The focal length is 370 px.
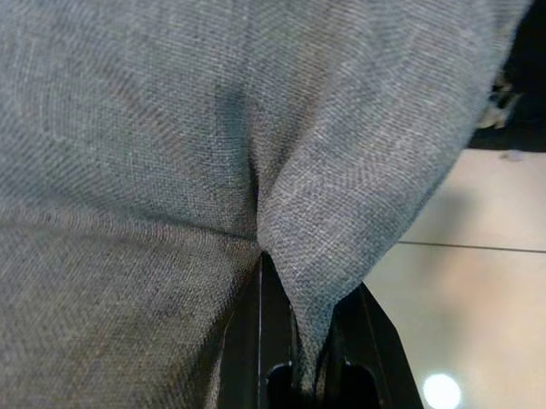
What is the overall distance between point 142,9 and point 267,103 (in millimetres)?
28

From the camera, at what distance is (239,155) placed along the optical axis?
0.081m

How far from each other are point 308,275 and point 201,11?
51 mm

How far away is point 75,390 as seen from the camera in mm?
64

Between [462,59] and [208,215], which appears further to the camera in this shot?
[208,215]

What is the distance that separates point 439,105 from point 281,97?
29 mm

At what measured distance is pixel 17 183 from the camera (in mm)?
73

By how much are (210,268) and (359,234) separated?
0.132 feet

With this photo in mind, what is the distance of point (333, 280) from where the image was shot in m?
0.066

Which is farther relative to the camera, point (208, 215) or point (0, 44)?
point (208, 215)

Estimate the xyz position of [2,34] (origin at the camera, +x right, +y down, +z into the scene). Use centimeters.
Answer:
(-4.9, -3.1, 6.5)

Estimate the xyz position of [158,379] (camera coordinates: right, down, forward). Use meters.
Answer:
(-0.022, 0.034, 0.071)

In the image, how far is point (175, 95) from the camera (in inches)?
2.75

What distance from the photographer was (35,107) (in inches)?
2.66

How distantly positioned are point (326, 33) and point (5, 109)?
6.1 cm

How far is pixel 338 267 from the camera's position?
6.6 cm

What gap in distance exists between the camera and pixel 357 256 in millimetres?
66

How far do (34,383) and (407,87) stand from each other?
8.2 cm

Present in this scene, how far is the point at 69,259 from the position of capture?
7.6 cm

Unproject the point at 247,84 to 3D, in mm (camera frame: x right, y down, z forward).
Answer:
(-5, -23, 70)
